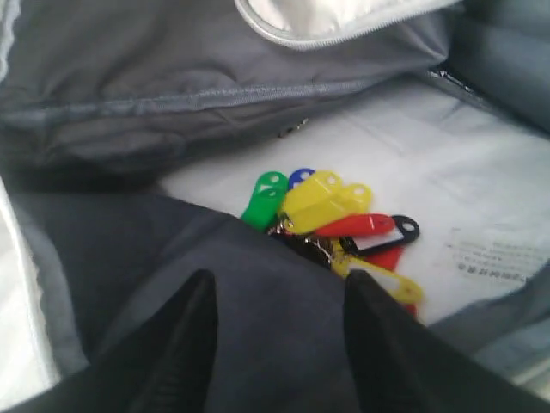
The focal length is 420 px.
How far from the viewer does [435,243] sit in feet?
0.699

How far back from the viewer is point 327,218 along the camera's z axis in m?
0.224

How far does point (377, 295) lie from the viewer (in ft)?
0.322

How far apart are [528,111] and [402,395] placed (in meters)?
0.242

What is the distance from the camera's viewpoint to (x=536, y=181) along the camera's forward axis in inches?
8.87

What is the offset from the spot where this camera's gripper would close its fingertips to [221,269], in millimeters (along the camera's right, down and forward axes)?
(-24, 3, 59)

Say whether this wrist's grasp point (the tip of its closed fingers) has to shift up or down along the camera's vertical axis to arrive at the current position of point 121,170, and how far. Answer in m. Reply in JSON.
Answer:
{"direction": "up", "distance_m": 0.042}

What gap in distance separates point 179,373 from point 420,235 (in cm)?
16.6

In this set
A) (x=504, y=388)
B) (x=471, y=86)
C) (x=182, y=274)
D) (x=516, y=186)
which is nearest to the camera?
(x=504, y=388)

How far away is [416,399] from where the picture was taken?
0.207 feet

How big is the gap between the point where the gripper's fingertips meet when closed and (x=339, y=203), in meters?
0.117

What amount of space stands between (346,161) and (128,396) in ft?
0.714

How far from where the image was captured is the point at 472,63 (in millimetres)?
282

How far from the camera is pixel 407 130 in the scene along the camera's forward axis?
27.4cm

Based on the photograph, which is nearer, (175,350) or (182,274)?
(175,350)

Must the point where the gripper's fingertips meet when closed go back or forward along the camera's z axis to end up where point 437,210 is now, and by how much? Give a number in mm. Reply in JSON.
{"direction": "forward", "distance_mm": 106}

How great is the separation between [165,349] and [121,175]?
0.195 meters

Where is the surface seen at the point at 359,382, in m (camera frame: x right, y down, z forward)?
(0.021, 0.047, 0.102)

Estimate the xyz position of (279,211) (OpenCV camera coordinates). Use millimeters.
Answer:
(3, 13, 235)

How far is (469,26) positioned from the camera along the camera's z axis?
27.8 cm

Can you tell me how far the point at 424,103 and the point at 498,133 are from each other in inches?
2.12

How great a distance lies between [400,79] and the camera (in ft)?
1.012

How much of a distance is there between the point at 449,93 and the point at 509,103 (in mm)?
40

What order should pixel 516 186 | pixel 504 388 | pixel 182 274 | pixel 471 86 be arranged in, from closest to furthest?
pixel 504 388
pixel 182 274
pixel 516 186
pixel 471 86

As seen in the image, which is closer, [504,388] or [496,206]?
[504,388]

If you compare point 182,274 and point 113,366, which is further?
point 182,274

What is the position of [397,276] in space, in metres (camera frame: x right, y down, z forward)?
(0.058, 0.042, 0.200)
